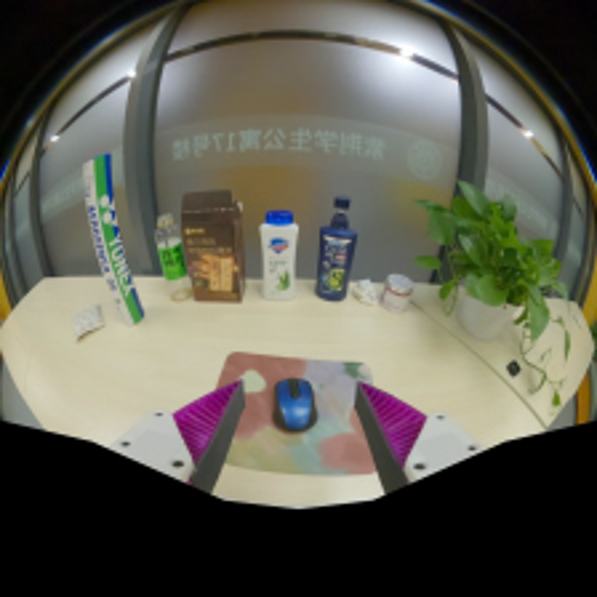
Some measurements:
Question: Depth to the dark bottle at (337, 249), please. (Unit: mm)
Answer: 474 mm from the camera.

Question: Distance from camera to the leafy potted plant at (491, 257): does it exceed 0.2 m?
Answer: yes

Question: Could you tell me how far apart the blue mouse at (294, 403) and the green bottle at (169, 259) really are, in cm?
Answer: Close to 40.2 cm.

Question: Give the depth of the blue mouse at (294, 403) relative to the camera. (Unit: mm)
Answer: Roughly 297 mm from the viewpoint.

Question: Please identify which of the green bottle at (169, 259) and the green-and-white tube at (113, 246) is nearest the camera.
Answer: the green-and-white tube

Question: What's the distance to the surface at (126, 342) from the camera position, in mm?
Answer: It's 399 mm away.

